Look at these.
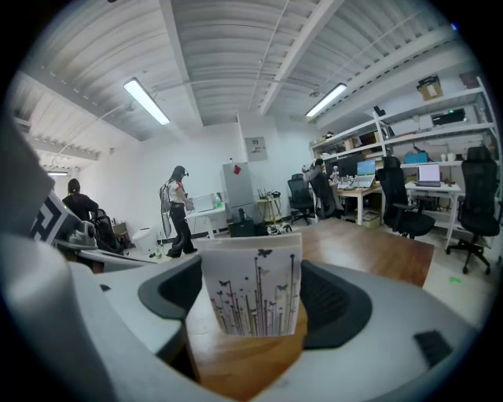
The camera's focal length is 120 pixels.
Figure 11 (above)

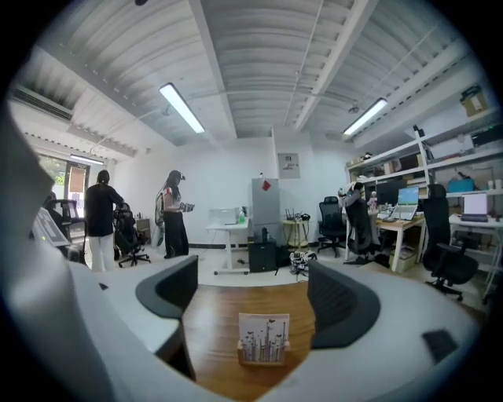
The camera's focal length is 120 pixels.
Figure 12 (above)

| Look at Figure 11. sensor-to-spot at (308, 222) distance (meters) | 2.5 |
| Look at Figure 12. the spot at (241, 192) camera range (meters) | 2.7 |
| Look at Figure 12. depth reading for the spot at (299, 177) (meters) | 2.5 |
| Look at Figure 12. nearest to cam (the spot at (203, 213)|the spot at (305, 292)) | spot at (305, 292) |
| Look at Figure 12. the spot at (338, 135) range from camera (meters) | 2.8 |
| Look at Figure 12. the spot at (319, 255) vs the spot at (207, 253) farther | spot at (207, 253) |
